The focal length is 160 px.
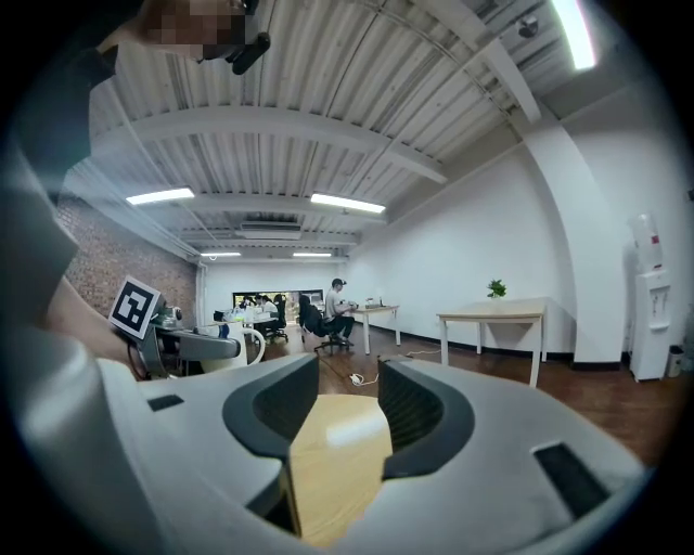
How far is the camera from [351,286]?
223.33 inches

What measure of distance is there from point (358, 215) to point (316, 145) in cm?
177.4

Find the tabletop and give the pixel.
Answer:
(331, 460)

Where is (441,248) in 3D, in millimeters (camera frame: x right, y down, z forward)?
(1591, -453, 2531)

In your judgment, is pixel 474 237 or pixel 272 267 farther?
pixel 272 267

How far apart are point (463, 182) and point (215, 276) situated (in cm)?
661.9

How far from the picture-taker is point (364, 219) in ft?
11.48

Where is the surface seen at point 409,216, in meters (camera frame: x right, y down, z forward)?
(1.271, -1.218, 3.147)

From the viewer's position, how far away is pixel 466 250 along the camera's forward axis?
212.7 centimetres

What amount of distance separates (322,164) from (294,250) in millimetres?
3482

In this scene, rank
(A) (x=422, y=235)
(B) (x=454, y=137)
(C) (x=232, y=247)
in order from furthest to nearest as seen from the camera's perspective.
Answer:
(C) (x=232, y=247), (A) (x=422, y=235), (B) (x=454, y=137)

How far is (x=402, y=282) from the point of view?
3452 mm

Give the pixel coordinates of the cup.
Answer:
(240, 356)

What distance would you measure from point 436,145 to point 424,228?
4.648 feet

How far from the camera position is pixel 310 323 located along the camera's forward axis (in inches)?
97.97

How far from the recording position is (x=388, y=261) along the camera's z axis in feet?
12.60

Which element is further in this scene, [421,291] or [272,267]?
[272,267]

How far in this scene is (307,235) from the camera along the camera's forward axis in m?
4.64

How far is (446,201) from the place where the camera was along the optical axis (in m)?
2.34
